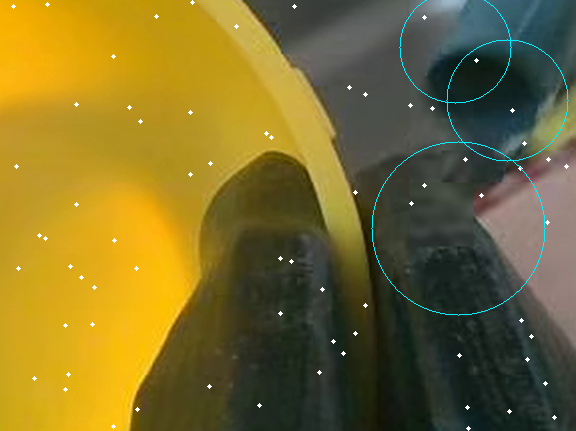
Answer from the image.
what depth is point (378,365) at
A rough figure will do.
approximately 0.07 m
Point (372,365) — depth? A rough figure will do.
approximately 0.07 m
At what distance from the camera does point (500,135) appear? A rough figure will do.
approximately 0.50 m
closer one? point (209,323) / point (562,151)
point (209,323)
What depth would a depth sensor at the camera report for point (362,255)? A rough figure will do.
approximately 0.08 m
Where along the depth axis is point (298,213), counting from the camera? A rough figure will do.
approximately 0.08 m
